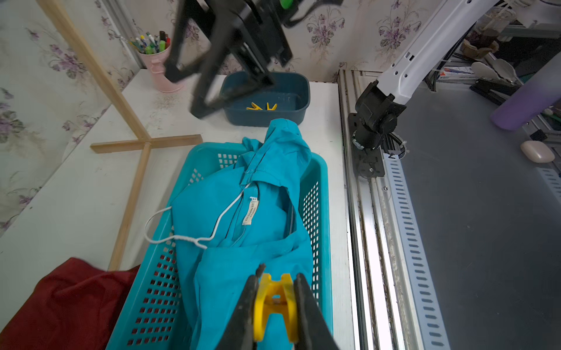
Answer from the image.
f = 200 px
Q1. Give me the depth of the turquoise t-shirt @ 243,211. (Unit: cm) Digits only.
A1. 29.9

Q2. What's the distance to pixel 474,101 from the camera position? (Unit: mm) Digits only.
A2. 613

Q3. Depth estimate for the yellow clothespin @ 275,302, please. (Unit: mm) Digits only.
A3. 78

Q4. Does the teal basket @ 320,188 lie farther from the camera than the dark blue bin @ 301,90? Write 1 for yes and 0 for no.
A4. 0

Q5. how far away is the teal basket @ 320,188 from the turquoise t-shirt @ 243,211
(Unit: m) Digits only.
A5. 0.138

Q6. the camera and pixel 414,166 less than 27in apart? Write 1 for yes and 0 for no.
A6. 1

